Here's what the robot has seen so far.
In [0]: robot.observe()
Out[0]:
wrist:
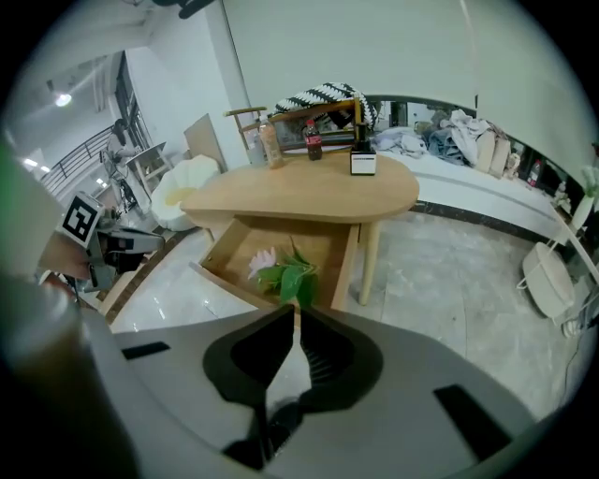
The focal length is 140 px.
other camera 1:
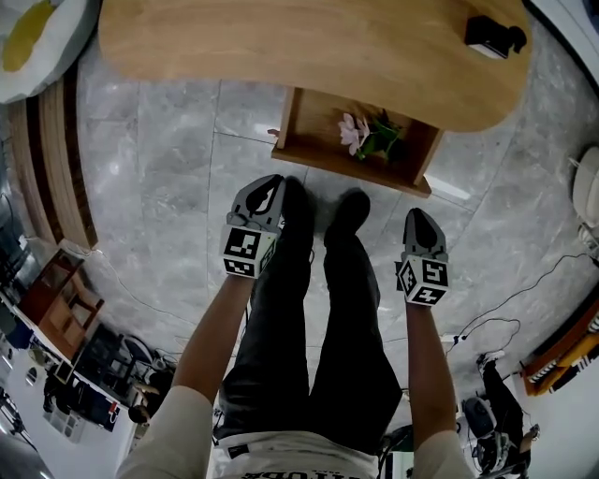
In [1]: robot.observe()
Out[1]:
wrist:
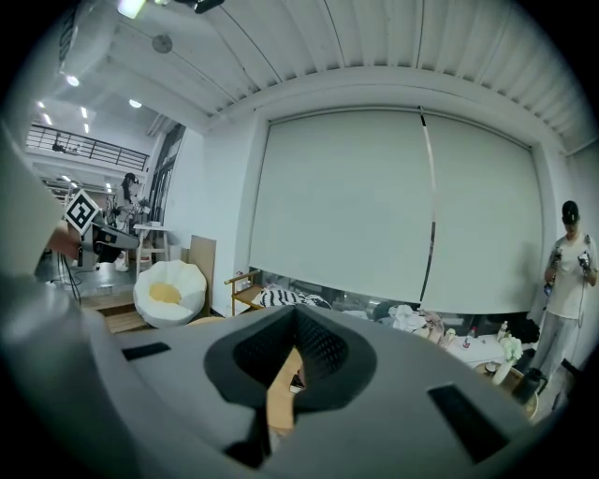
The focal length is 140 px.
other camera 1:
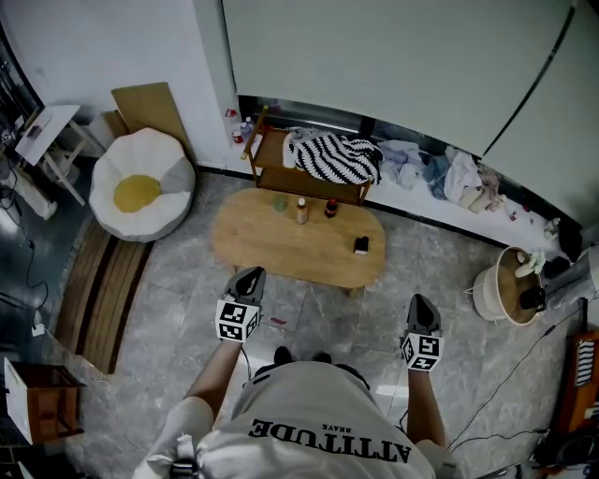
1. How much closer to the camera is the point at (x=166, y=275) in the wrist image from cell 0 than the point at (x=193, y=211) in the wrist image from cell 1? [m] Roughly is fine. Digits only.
0.90
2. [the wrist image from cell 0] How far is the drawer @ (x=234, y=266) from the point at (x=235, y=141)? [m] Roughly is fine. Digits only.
1.25
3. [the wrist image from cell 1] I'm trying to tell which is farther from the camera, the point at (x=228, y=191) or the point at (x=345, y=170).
point at (x=228, y=191)
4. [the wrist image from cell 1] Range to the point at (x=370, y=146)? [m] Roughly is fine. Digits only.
1.07
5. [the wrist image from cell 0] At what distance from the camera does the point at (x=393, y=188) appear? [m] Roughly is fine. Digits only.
0.28
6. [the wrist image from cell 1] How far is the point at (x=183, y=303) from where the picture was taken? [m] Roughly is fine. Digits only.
1.24
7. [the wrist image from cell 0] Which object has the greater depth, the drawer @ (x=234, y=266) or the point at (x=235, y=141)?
point at (x=235, y=141)
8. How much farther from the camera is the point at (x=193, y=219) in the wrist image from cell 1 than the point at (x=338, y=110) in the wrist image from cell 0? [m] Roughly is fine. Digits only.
1.12
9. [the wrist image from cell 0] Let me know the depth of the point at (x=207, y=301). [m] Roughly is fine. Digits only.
0.66
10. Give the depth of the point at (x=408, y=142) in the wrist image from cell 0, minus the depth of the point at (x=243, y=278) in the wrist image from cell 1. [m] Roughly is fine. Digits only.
-0.86
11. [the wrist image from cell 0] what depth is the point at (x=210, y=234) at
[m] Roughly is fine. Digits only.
0.75
